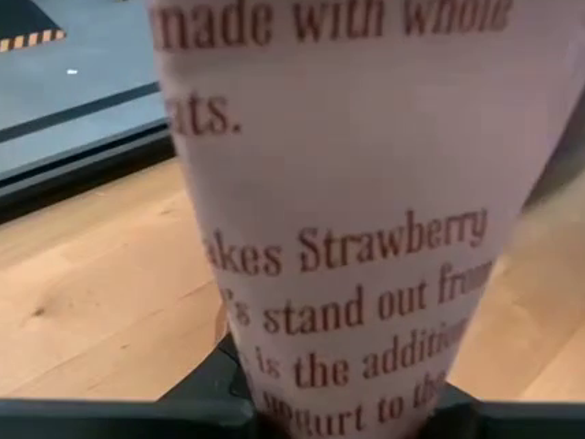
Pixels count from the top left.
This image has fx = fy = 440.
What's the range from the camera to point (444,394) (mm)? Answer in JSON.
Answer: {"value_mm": 62}
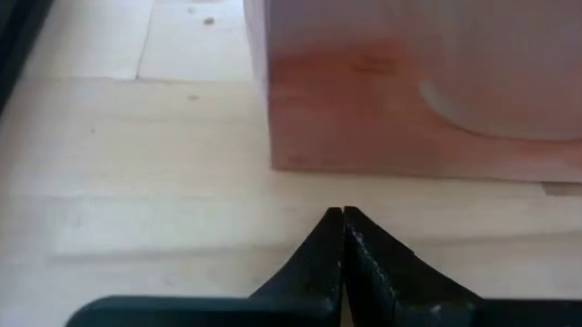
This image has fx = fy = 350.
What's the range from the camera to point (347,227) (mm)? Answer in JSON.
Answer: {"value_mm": 91}
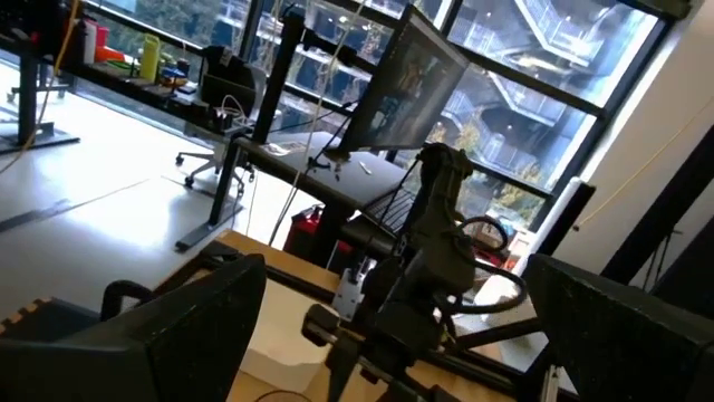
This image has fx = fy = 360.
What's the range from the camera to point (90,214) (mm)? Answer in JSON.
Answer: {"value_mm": 2150}
